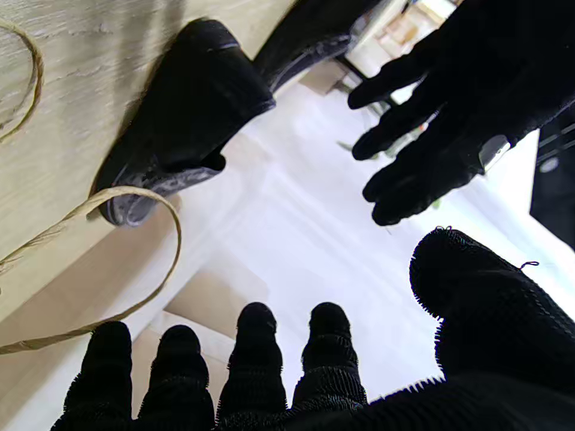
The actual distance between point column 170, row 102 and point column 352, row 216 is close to 56 cm.
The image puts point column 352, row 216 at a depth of 78 cm.
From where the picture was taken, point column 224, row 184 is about 67 cm away.
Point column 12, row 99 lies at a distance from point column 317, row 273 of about 56 cm.
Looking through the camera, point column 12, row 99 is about 17 cm away.
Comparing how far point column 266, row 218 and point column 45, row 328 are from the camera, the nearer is point column 45, row 328.
